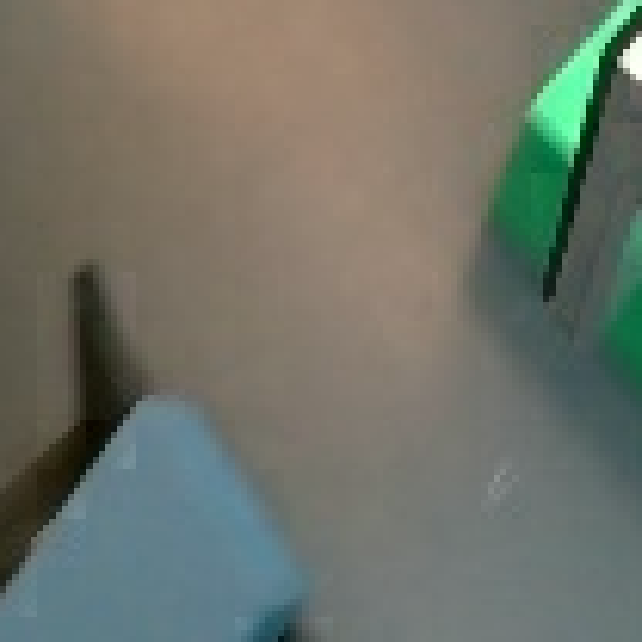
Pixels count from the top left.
<question>Please compute the straight-line distance between the spot at <453, 58> and the spot at <472, 188>.
A: 9 centimetres B: 5 centimetres C: 3 centimetres</question>
<answer>B</answer>
<question>distance camera the spot at <280, 391>
A: 23 centimetres B: 34 centimetres C: 15 centimetres D: 10 centimetres</question>
<answer>B</answer>
<question>How far away from the viewer does the spot at <262, 324> sit?
A: 22 centimetres B: 57 centimetres C: 91 centimetres D: 35 centimetres</question>
<answer>D</answer>
<question>What's the z-distance of the spot at <472, 188> from the camera?
A: 16 centimetres B: 10 centimetres C: 39 centimetres D: 25 centimetres</question>
<answer>C</answer>
<question>Say whether the spot at <58, 317> sits closer to the lens than the spot at <453, 58> does.
A: No B: Yes</question>
<answer>B</answer>
<question>Tell me if the spot at <237, 571> is farther away than the spot at <15, 558>.
A: No B: Yes</question>
<answer>A</answer>
